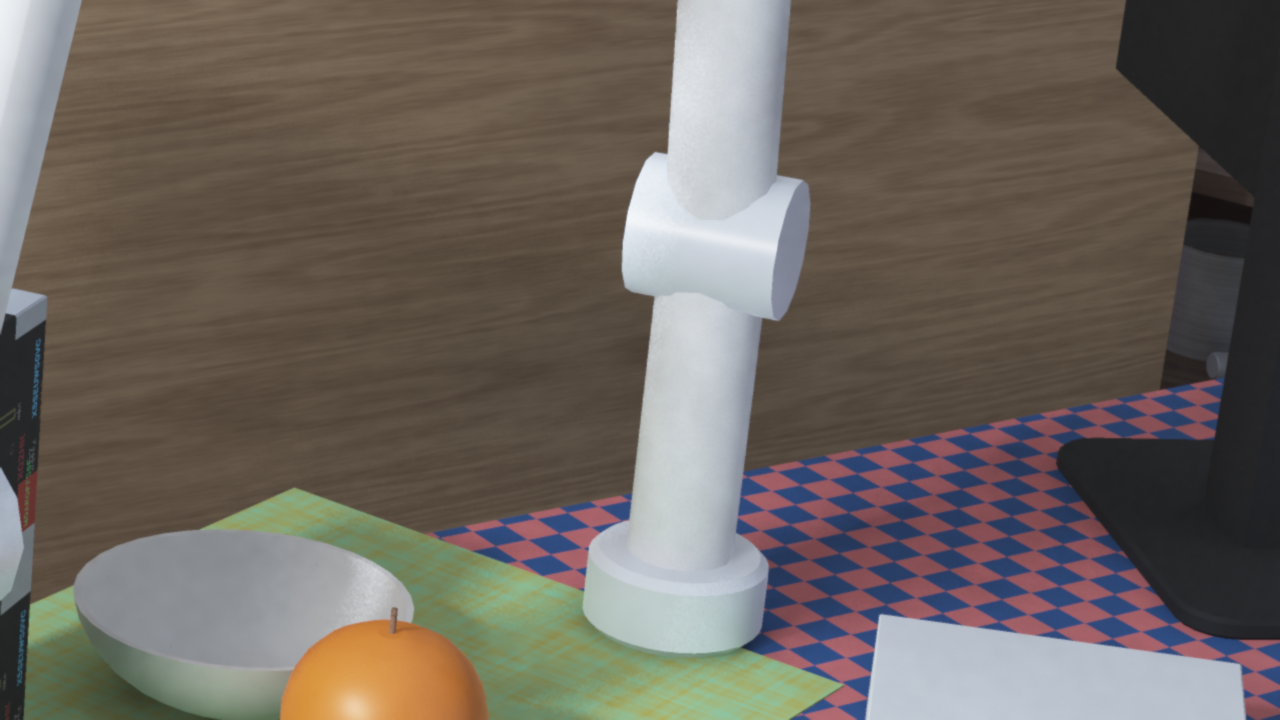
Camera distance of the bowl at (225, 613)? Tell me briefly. 1.68 m from the camera.
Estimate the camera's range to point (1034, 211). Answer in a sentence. It's roughly 2.48 m from the lens.
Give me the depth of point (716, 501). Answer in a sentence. The camera is 1.70 m from point (716, 501).
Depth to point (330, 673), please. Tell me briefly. Around 1.51 m.
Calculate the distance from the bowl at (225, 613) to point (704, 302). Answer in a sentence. It comes to 0.24 m.
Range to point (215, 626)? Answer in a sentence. I'd say 1.67 m.
